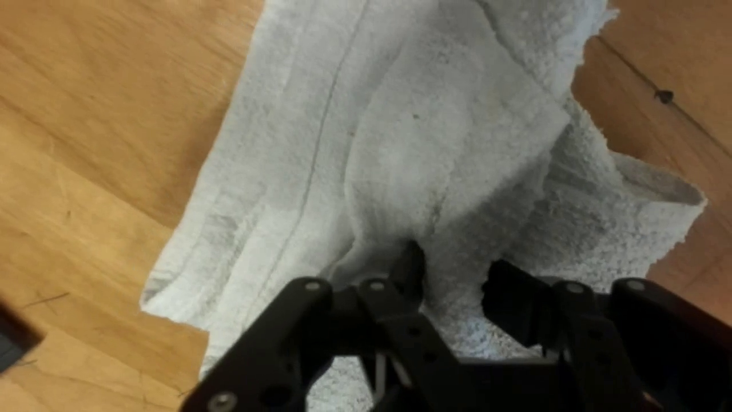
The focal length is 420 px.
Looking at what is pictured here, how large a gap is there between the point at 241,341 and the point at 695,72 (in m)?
0.168

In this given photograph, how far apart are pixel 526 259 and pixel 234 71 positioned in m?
0.121

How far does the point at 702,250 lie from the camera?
0.168 meters

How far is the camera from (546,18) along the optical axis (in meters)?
0.118

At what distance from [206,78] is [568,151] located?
12.6 centimetres

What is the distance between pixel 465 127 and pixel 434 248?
3.9 cm

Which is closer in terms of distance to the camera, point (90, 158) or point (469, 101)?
point (469, 101)

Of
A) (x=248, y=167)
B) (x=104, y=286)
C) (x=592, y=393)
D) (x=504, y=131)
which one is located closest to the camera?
(x=592, y=393)

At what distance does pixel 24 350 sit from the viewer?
0.198 metres

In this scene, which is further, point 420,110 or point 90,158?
point 90,158

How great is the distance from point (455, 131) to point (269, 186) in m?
0.073

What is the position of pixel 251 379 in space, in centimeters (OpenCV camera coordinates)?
(-2.4, 3.6, 8.8)

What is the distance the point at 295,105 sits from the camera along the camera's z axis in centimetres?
14.8

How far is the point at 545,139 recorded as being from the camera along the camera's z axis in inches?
4.93

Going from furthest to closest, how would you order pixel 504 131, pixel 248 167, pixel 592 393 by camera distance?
pixel 248 167 > pixel 504 131 > pixel 592 393

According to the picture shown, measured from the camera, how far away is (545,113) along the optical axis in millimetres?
123

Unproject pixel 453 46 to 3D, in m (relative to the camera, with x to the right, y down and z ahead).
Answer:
(0.026, -0.049, 0.127)

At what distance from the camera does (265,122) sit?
0.152 metres

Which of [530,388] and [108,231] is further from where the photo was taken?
[108,231]

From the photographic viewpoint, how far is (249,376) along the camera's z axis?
89 mm

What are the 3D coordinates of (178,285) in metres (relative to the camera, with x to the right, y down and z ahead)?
(-0.079, 0.033, 0.177)

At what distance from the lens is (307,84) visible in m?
0.145

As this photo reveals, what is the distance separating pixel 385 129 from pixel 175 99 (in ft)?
0.260
